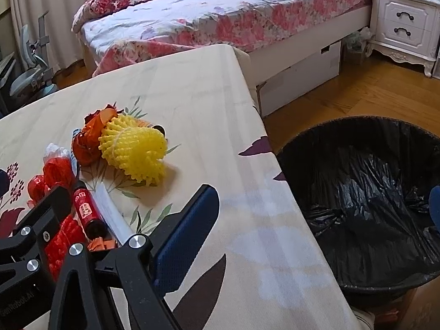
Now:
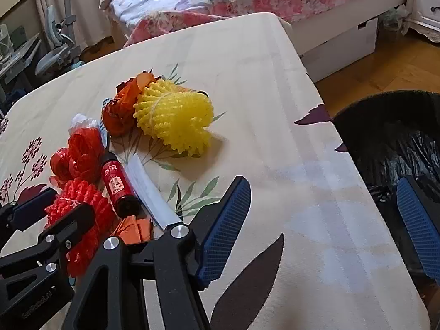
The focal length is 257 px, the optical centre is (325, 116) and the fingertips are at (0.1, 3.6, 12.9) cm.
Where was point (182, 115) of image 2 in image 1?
[139, 148]
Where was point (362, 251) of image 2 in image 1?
[296, 271]
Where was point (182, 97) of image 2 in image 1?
[139, 132]
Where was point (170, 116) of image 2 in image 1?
[128, 150]
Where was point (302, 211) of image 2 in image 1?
[243, 235]
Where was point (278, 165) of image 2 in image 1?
[223, 194]
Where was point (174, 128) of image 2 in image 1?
[132, 160]
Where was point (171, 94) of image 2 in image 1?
[130, 129]
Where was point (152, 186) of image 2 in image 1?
[116, 211]
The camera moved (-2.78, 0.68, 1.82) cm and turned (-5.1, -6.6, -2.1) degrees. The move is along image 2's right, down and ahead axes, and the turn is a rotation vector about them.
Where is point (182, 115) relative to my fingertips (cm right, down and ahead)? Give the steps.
In image 1: (139, 148)
Lens distortion: too large to triangulate
Depth by eye ~ 17.0 cm
Right of the camera ~ -10.6 cm
Down from the camera ~ -0.1 cm
From the fingertips = (right, down, depth) - fingertips = (-10.6, -0.1, 17.0) - (0.1, 3.6, 12.9) = (-10.7, -3.7, 4.1) cm
If I closed now, would that point be between the fingertips? no
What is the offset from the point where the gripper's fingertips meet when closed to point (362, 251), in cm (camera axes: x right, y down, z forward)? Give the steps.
In image 1: (296, 271)
Lens distortion: too large to triangulate
Depth by eye ~ 14.0 cm
Right of the camera ~ 2.3 cm
Down from the camera ~ 8.2 cm
From the fingertips = (right, down, depth) - fingertips = (2.3, 8.2, 14.0) - (0.1, 3.6, 12.9) = (2.2, 4.6, 1.1) cm
If I closed now, would that point be between the fingertips? no
